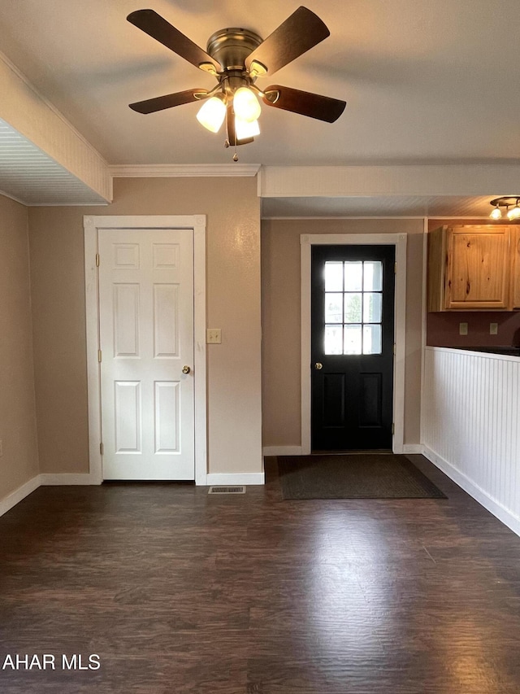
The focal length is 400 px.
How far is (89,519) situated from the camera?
268 cm

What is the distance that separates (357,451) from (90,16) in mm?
3764

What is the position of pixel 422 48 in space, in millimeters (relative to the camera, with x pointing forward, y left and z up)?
(1702, -698, 1284)

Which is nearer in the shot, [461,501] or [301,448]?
[461,501]

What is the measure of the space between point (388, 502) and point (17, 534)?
2.51 metres

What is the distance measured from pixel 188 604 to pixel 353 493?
5.14 ft

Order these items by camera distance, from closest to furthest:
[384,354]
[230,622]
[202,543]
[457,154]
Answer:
[230,622]
[202,543]
[457,154]
[384,354]

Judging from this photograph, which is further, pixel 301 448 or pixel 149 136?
pixel 301 448

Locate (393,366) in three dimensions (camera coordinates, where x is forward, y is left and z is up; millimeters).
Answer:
(3912, -1322, -193)

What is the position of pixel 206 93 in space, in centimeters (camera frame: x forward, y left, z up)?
(170, 23, 109)

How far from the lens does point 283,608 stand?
1846mm

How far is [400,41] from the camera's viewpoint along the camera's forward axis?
166 cm

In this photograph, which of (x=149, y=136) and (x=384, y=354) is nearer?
(x=149, y=136)

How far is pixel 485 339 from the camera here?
12.8 ft

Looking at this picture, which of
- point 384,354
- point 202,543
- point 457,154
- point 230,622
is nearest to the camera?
point 230,622

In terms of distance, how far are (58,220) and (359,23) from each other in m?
2.56

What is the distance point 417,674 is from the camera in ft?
4.97

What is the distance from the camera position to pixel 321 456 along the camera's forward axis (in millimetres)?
3891

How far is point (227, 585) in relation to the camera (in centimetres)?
200

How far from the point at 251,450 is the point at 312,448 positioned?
1005 mm

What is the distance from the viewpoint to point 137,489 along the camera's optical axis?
3166 mm

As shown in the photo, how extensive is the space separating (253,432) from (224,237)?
156cm

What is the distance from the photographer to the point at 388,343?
3912 millimetres
